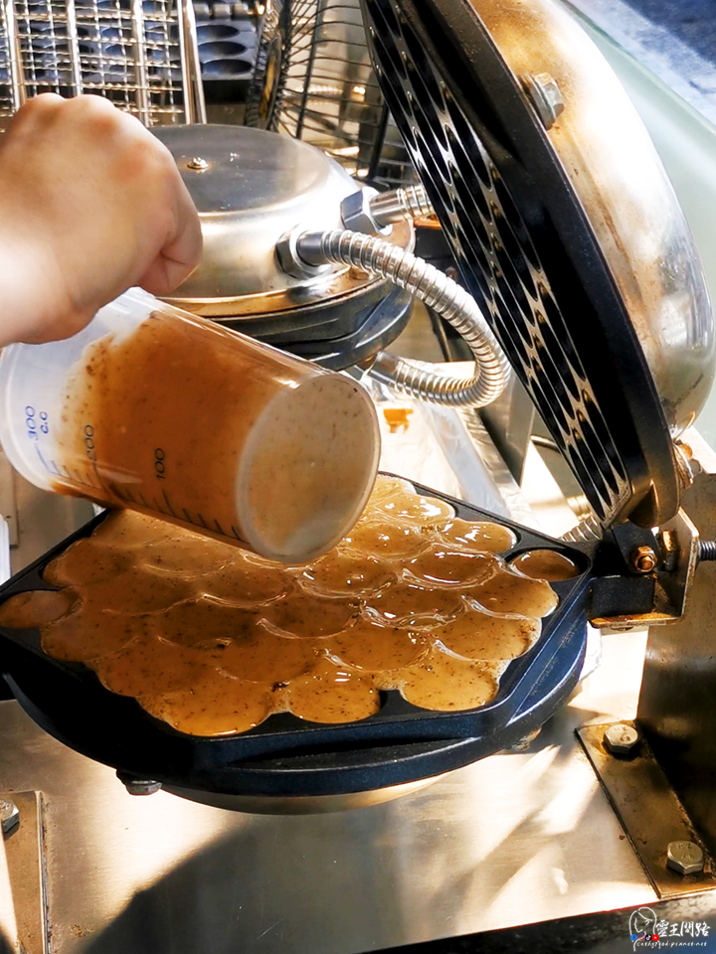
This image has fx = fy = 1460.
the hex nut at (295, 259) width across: 23 mm
